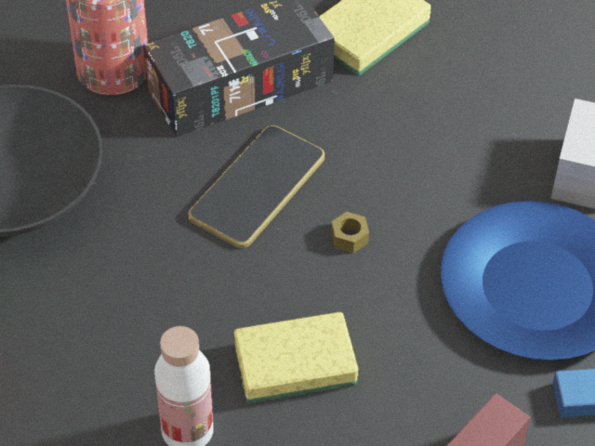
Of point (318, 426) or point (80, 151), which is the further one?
point (80, 151)

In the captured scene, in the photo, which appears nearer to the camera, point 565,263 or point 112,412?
point 112,412

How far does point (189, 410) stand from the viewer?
1.218m

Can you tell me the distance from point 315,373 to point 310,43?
0.366m

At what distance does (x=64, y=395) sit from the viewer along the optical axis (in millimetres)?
1303

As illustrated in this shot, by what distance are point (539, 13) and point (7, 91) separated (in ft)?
1.875

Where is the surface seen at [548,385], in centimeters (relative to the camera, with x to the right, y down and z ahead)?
(22.1, 14.3, 131.5)

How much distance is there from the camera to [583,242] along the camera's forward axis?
140.2 centimetres

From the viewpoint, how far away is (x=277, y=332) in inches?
51.83

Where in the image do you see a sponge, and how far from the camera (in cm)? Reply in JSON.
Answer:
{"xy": [372, 29], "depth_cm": 155.4}

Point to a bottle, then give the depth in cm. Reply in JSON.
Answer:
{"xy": [183, 389], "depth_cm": 119.5}

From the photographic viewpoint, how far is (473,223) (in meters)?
1.409

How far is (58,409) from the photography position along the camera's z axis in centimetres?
129.4

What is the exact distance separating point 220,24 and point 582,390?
0.517 metres

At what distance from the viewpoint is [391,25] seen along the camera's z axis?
5.111ft

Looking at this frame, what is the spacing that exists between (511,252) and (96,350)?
39.6 cm

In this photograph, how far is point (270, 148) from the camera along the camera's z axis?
1473 mm

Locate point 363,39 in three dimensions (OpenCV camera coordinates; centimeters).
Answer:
(6.9, -19.0, 154.5)

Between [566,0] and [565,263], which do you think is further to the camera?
[566,0]
